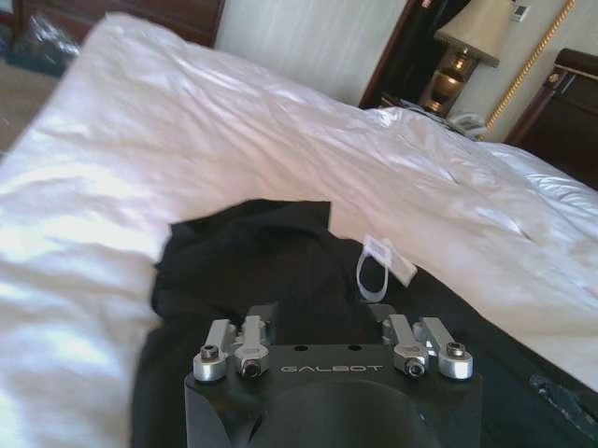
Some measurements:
The distance between the lens and the black fabric at <271, 253> is one foot.
From where the picture was taken, point <525, 57> is about seven feet away.
The distance from the camera to point <510, 106> is seven feet.
